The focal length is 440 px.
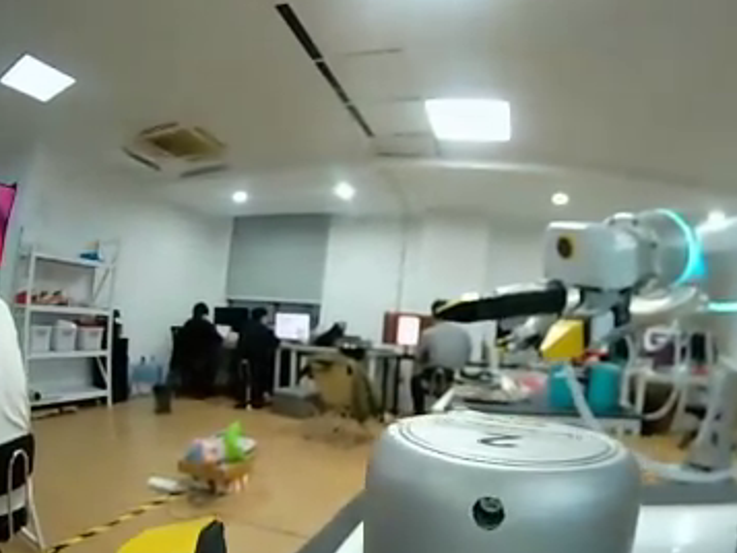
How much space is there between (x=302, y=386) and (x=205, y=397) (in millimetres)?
1440

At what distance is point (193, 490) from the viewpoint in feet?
7.30

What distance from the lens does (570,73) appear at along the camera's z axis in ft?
7.59

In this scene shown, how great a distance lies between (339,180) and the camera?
4590mm

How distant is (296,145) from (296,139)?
11.7 centimetres

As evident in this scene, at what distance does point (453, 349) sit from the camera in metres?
3.79

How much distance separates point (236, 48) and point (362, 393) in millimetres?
2731

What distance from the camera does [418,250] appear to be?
5.04 metres

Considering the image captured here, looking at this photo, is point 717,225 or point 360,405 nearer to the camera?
point 717,225

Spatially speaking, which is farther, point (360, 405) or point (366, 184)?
point (366, 184)

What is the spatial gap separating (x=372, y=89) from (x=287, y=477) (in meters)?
2.65

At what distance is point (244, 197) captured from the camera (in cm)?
523.1

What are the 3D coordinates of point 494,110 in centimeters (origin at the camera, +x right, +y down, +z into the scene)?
(84.1, -123.3, 293.7)

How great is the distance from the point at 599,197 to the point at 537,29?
98.80 inches

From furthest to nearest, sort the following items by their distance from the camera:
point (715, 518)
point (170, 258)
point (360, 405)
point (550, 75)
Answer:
point (170, 258) → point (360, 405) → point (550, 75) → point (715, 518)

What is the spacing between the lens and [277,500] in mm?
2206

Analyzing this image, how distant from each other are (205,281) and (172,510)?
4.09 meters

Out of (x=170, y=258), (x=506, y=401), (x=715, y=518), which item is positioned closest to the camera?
(x=715, y=518)

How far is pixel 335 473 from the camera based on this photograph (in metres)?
2.76

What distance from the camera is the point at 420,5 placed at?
1.99 metres

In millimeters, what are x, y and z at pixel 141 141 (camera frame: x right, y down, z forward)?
(-2303, -1360, 3765)

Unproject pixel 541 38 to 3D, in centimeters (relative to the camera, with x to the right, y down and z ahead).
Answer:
(85.5, -137.6, 205.6)

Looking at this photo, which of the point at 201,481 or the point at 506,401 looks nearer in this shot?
the point at 506,401
